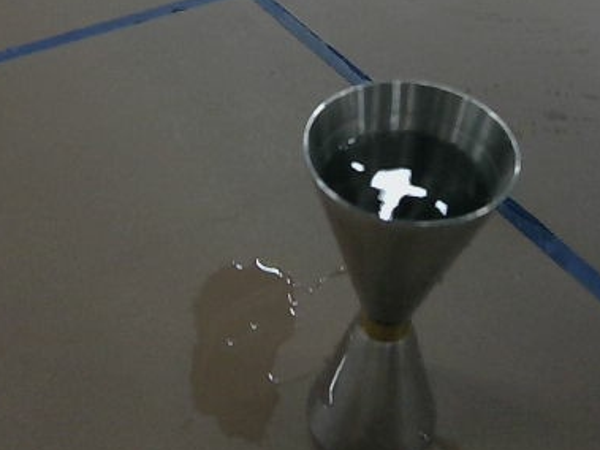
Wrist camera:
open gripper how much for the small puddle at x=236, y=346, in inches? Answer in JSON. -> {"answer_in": 1.1}
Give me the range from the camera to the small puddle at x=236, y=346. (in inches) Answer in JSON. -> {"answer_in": 10.1}
